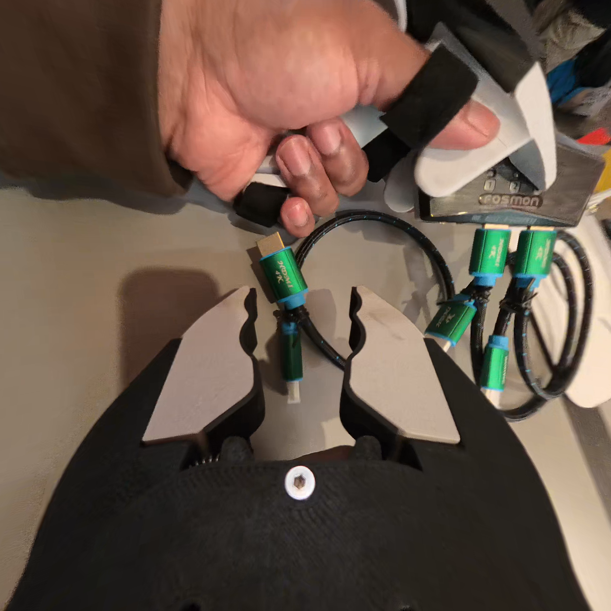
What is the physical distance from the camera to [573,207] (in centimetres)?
14.0

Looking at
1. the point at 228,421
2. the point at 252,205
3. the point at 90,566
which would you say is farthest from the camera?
the point at 252,205

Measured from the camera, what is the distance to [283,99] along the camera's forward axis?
0.10m

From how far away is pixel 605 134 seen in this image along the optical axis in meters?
2.18

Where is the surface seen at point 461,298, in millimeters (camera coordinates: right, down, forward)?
(96, -5, 157)

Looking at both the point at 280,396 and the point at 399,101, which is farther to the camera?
the point at 280,396

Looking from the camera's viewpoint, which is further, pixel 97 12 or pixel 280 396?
pixel 280 396

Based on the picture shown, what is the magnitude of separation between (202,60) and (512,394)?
28.1 cm

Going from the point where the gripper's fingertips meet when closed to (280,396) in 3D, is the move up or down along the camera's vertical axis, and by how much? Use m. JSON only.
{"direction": "down", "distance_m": 0.061}

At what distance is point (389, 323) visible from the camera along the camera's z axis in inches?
3.91

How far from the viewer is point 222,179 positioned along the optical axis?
127mm

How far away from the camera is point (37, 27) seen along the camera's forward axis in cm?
7.4

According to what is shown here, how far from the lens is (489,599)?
1.46 inches

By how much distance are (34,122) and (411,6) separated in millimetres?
150

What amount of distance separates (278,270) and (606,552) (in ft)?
1.08

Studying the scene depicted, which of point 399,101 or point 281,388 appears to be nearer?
point 399,101

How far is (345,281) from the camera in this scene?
0.595 feet

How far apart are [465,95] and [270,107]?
7.4 cm

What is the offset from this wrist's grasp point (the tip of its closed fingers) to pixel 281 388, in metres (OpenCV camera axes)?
(-0.013, 0.057, 0.006)

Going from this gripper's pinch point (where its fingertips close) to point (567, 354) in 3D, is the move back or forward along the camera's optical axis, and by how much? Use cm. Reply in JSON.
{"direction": "forward", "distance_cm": 7.2}

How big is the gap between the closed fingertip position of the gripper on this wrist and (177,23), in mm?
111

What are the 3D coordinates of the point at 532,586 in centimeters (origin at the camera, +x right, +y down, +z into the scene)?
(3.4, 4.2, 3.8)

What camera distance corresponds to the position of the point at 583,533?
196 millimetres

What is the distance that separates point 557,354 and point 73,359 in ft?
1.15

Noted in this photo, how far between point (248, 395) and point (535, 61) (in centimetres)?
16.3

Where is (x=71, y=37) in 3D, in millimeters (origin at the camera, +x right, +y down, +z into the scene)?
(-70, -80, 76)

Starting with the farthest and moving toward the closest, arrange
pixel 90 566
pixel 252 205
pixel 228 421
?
1. pixel 252 205
2. pixel 228 421
3. pixel 90 566
